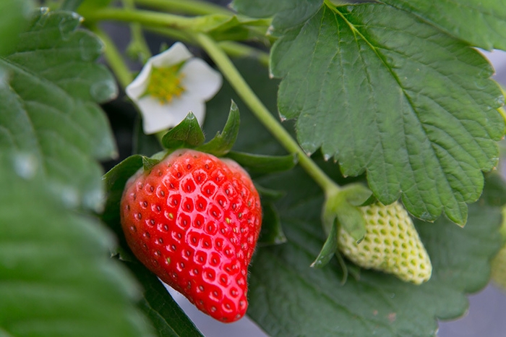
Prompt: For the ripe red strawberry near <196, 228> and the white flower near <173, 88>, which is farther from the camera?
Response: Between the ripe red strawberry near <196, 228> and the white flower near <173, 88>, the one lying at greater depth is the white flower.

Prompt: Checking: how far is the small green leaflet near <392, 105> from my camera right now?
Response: The estimated depth of the small green leaflet near <392, 105> from the camera is 19.9 centimeters.

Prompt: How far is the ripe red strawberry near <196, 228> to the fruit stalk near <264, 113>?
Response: Between the ripe red strawberry near <196, 228> and the fruit stalk near <264, 113>, the distance is 4.8 centimeters.

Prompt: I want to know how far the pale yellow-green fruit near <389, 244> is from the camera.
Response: From where the picture was taken, the pale yellow-green fruit near <389, 244> is about 21.1 centimeters away.

